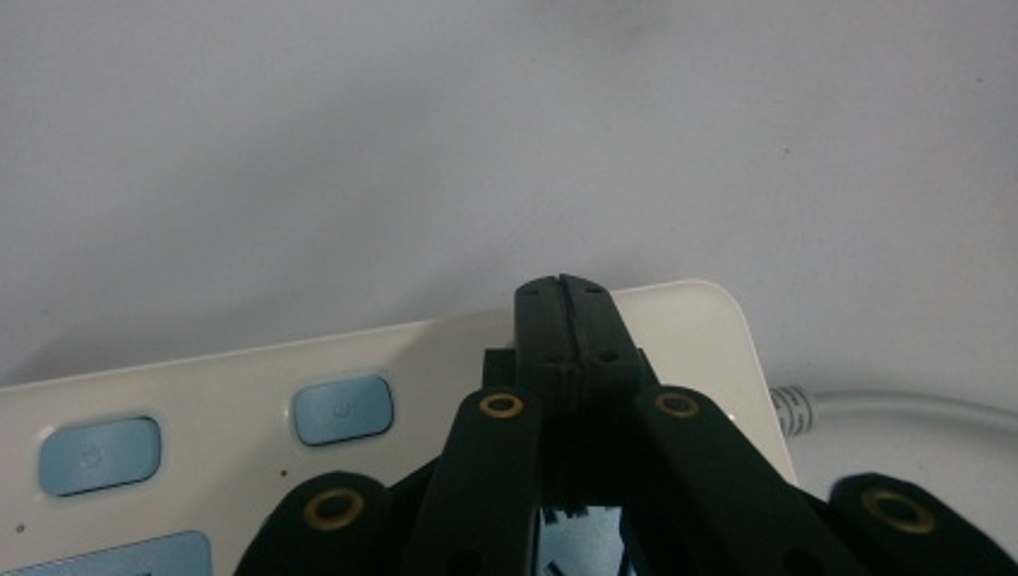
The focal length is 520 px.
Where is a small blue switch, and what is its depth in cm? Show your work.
Location: (342, 409)
Opposite edges: (294, 419), (391, 402)
Size in pixels = √((391 − 294)² + (419 − 402)²) = 98 px
Physical size ≈ 1.8 cm
Depth = focal length × physical size ÷ size in pixels = 520 × 1.8 ÷ 98 = 9.6 cm
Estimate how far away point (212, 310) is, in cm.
13.2
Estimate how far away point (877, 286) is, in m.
0.17
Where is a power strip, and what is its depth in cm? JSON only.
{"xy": [214, 402], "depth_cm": 9.8}
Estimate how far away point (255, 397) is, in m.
0.10
